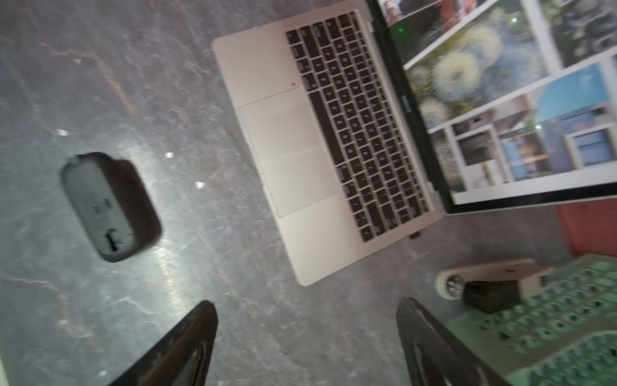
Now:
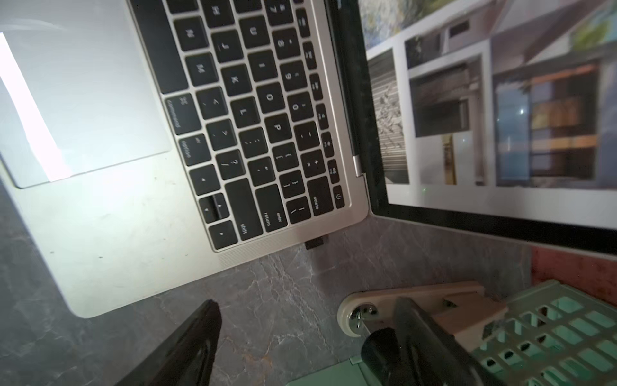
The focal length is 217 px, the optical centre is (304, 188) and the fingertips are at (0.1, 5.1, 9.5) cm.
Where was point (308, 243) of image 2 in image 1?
[411, 235]
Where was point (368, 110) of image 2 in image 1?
[434, 157]
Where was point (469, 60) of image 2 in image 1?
[485, 131]
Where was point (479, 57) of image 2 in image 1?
[488, 130]
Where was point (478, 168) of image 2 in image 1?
[502, 175]
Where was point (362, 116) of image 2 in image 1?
[430, 160]
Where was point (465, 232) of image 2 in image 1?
[505, 209]
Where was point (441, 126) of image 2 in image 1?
[478, 159]
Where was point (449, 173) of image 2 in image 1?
[488, 180]
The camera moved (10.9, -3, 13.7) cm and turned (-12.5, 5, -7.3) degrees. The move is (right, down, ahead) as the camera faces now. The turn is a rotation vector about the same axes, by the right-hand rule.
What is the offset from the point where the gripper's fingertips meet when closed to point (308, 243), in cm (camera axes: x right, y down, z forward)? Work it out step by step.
Match in image 1: (411, 235)
Lens distortion: small
With the camera's turn undone = (411, 235) rotated by (12.5, -5, 7.3) degrees = (382, 197)
Parallax in x = 382 - 308 = 74 px
Pixels from centre = 382 - 304 = 78 px
Depth = (focal length * move right - pixels from centre * move ahead) / parallax = (217 * 10.9 - 78 * 13.7) / 74 = (2365.3 - 1068.6) / 74 = 1296.7 / 74 = 17.5 cm
Right of the camera: about 0.3 cm
Down from the camera: about 4.1 cm
Offset = (right, down, depth) - fingertips = (0.3, 4.1, 17.5) - (0.1, 5.1, 9.5) = (0.2, -1.0, 8.0) cm
Between the fingers? no
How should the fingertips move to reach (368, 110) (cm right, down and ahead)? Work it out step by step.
Match in image 1: (434, 157)
Lens distortion: small
With the camera's turn undone = (434, 157) rotated by (12.5, -5, 7.3) degrees = (421, 125)
Parallax in x = 421 - 368 = 53 px
Pixels from centre = 421 - 304 = 117 px
Depth = (focal length * move right - pixels from centre * move ahead) / parallax = (217 * 10.9 - 117 * 13.7) / 53 = (2365.3 - 1602.9) / 53 = 762.4 / 53 = 14.4 cm
Right of the camera: about 4.2 cm
Down from the camera: about -4.9 cm
Offset = (right, down, depth) - fingertips = (4.2, -4.9, 14.4) - (0.1, 5.1, 9.5) = (4.1, -10.0, 4.9) cm
Between the fingers? no
